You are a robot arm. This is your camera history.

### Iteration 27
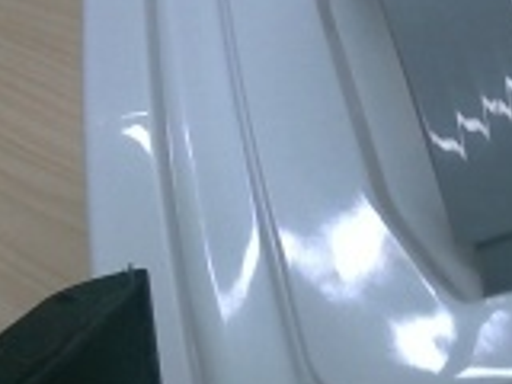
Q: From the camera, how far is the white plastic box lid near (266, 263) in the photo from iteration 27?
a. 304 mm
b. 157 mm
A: b. 157 mm
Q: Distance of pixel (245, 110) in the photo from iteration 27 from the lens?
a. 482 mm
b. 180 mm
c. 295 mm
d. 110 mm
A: b. 180 mm

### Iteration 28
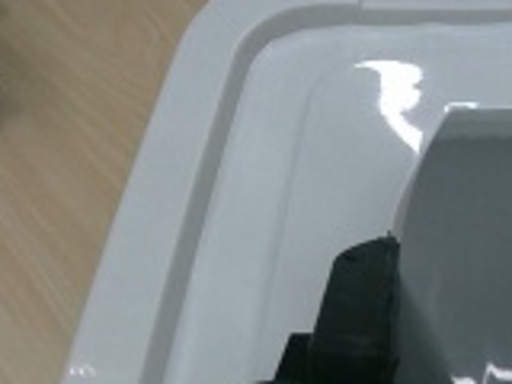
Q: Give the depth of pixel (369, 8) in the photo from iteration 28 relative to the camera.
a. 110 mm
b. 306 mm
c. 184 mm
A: c. 184 mm
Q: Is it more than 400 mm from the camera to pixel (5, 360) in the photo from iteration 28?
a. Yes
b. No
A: b. No
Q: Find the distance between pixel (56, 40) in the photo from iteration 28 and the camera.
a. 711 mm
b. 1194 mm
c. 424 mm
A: c. 424 mm
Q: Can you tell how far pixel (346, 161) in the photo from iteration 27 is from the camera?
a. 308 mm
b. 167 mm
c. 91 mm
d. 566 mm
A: b. 167 mm
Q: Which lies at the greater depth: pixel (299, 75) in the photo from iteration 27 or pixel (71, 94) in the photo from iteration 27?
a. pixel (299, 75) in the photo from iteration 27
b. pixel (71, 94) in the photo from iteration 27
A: b. pixel (71, 94) in the photo from iteration 27
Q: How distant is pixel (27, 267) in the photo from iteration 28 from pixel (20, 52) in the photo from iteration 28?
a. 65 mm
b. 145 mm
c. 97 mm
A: b. 145 mm
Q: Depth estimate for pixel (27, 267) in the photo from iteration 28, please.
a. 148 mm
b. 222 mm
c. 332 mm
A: c. 332 mm
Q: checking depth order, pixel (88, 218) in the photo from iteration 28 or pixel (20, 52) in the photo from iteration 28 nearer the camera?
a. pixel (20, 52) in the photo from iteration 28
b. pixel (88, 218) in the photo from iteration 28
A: b. pixel (88, 218) in the photo from iteration 28
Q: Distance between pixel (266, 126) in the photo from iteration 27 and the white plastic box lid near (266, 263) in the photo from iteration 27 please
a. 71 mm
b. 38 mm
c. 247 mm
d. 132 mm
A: b. 38 mm
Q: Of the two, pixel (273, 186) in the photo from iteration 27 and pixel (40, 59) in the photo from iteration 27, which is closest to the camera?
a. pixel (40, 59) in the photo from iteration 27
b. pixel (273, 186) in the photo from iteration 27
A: b. pixel (273, 186) in the photo from iteration 27
